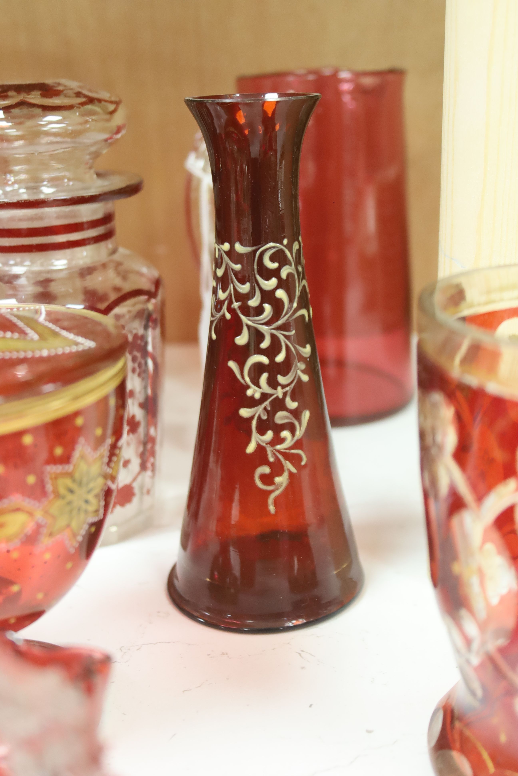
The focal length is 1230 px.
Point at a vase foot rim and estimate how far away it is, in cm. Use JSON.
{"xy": [252, 629], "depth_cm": 45.7}
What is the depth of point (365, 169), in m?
0.617
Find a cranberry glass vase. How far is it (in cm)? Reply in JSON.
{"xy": [262, 396], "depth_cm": 44.7}
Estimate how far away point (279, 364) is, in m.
0.447
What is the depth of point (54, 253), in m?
0.494
